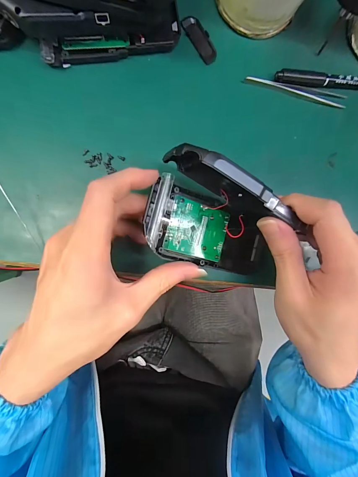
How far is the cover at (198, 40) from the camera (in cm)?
23.6
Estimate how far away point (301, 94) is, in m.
0.24
